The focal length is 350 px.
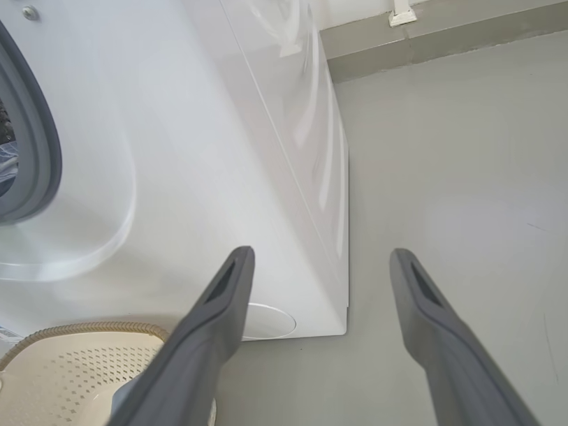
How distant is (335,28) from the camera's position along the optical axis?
987 millimetres

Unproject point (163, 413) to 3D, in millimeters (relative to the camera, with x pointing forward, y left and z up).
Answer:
(57, 19, -32)

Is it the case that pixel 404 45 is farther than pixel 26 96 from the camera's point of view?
Yes

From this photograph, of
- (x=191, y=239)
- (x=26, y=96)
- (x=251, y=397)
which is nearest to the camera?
(x=26, y=96)

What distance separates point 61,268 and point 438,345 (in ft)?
1.449

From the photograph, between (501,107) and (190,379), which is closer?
(190,379)

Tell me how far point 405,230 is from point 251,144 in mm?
375

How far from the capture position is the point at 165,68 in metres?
0.196

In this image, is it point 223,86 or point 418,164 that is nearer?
point 223,86

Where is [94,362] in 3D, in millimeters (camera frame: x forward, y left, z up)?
(506, 268, -212)

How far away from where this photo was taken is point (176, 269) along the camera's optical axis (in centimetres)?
35.7

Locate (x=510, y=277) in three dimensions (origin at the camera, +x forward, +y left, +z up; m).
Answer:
(0.418, -0.294, -0.084)

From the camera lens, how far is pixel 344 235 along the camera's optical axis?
509mm

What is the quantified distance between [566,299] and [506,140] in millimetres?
311

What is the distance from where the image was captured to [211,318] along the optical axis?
0.076 metres

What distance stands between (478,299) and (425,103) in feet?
1.582

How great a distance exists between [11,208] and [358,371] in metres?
0.416

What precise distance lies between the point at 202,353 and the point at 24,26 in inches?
9.62

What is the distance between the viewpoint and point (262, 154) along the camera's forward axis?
0.242 meters

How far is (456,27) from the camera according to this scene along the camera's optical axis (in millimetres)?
771

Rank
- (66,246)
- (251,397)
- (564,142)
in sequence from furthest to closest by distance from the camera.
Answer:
(564,142) → (251,397) → (66,246)

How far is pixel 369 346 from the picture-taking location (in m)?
0.436

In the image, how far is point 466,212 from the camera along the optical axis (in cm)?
50.8
